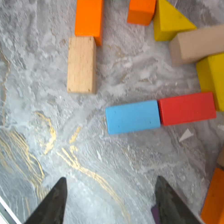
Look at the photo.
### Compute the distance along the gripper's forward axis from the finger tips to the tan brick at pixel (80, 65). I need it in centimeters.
10.5 cm.

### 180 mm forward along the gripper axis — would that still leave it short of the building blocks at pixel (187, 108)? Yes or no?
No.

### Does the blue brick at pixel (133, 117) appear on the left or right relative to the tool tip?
Right.

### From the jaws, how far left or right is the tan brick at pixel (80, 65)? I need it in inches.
1.4 in to the left.

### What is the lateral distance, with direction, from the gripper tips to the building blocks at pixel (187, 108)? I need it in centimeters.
8.0 cm to the right.

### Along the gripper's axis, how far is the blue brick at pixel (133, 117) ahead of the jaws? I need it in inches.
3.0 in.

